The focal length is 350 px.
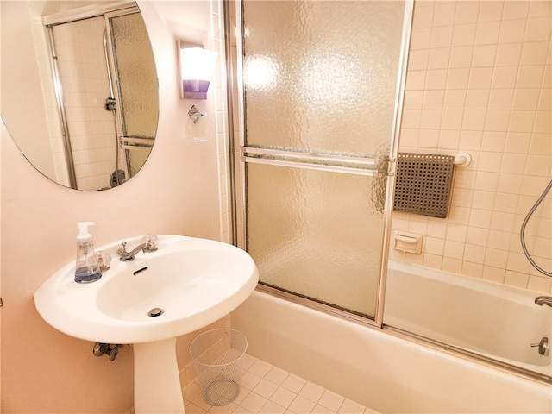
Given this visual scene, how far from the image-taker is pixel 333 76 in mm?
1334

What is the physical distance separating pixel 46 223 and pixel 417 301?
195cm

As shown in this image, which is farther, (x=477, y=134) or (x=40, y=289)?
(x=477, y=134)

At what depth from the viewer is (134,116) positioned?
128cm

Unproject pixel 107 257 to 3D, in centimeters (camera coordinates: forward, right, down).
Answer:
(116, -56, 17)

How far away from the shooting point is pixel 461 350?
135 cm

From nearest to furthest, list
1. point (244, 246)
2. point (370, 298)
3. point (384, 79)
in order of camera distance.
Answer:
point (384, 79)
point (370, 298)
point (244, 246)

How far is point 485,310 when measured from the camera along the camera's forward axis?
1.94 metres

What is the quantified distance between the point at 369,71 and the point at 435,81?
0.96m

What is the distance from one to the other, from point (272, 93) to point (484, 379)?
4.54 feet

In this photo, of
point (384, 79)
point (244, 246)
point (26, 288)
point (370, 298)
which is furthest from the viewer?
point (244, 246)

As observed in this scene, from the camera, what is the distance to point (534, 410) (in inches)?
48.0

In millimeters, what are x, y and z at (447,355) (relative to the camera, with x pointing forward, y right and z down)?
(1346, 657, 571)

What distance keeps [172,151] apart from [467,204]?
5.46 feet

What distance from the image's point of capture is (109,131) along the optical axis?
3.98 feet

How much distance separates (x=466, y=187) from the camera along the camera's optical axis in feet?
6.61

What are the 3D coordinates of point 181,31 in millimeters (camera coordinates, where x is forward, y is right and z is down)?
(1389, -374, -695)

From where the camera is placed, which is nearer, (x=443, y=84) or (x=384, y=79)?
(x=384, y=79)

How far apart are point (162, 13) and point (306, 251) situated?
1123mm

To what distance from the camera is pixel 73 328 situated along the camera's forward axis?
880mm

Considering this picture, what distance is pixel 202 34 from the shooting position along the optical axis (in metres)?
1.48

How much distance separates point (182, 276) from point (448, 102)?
1707 mm

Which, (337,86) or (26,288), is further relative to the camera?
(337,86)
